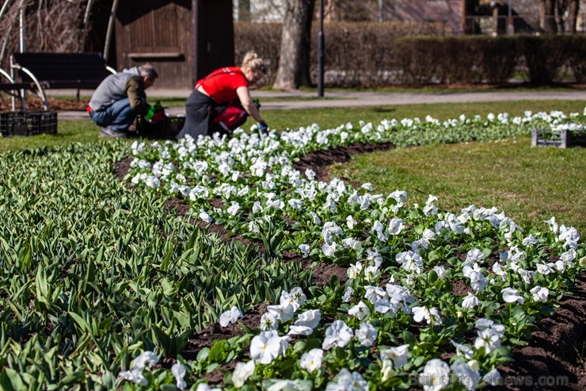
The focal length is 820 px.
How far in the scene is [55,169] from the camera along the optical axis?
7070mm

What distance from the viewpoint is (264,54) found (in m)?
25.1

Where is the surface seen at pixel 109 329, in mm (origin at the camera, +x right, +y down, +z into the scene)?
(-711, 519, 3189)

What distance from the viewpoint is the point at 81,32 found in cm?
1780

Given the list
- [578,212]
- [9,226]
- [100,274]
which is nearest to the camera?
[100,274]

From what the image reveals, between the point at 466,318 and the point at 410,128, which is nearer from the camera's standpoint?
the point at 466,318

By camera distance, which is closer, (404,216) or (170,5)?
(404,216)

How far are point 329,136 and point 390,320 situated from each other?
6279 mm

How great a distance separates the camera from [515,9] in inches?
2323

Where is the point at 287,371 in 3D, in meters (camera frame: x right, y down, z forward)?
(-0.02, 0.60, 2.83)

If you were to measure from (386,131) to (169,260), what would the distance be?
6.78 meters

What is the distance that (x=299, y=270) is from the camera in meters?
4.09

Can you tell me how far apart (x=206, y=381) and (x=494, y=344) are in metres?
1.05

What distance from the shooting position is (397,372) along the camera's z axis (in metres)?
2.79

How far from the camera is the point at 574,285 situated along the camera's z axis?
4.04 m

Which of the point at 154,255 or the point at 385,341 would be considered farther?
the point at 154,255

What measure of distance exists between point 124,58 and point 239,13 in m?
25.8

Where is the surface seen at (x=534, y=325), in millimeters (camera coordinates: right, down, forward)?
(983, 528, 3340)

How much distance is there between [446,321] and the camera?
334 centimetres

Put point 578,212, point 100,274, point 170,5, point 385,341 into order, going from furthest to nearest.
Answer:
point 170,5, point 578,212, point 100,274, point 385,341

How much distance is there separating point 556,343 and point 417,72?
70.1ft

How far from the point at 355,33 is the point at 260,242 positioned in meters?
20.8

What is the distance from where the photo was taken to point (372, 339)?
3.02 metres
